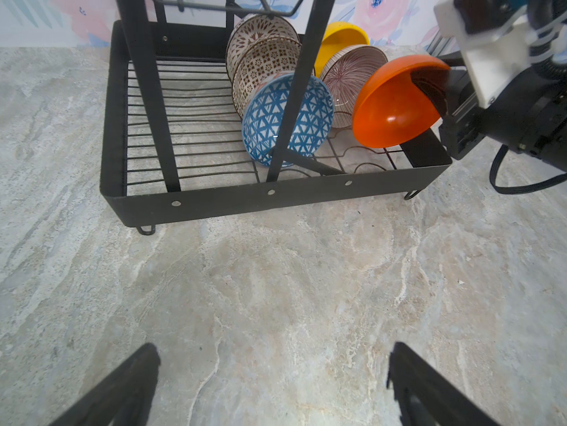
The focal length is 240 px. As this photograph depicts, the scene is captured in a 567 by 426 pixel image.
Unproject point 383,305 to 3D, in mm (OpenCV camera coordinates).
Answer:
(119, 103, 286)

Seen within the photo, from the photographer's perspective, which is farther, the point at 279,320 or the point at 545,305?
the point at 545,305

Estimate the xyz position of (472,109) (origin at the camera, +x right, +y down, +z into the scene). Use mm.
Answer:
(172, -88, 227)

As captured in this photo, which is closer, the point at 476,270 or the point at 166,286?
the point at 166,286

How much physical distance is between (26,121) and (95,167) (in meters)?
0.113

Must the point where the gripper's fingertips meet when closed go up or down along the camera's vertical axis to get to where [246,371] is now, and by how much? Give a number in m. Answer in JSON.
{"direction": "down", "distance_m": 0.087}

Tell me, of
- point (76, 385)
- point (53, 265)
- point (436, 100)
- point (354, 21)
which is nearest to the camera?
point (76, 385)

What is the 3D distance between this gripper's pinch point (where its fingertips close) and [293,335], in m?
0.167

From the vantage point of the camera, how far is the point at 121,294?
8.96 inches

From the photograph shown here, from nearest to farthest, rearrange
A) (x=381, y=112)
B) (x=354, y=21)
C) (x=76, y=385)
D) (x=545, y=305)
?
(x=76, y=385)
(x=381, y=112)
(x=545, y=305)
(x=354, y=21)

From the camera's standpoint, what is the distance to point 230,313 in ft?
0.796

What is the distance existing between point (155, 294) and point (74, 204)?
138mm

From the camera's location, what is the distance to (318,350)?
0.245 metres

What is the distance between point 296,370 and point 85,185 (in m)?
0.304

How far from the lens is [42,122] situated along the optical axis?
0.983ft

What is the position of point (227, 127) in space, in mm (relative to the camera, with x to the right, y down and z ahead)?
(-87, -122, 367)

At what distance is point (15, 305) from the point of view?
20.4 cm

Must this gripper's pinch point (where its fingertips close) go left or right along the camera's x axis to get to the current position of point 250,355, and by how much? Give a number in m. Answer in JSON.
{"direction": "left", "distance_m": 0.028}

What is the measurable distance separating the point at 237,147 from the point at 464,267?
358 millimetres

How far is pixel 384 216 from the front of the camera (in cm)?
35.4

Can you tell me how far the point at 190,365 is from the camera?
0.214 metres

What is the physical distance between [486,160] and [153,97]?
57.9cm

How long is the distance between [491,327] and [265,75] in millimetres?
399

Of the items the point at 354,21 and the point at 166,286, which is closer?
the point at 166,286

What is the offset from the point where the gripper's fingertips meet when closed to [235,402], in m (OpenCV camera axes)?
(-0.038, 0.105, 0.115)

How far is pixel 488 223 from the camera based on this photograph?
1.296 feet

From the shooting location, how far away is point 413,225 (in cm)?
35.7
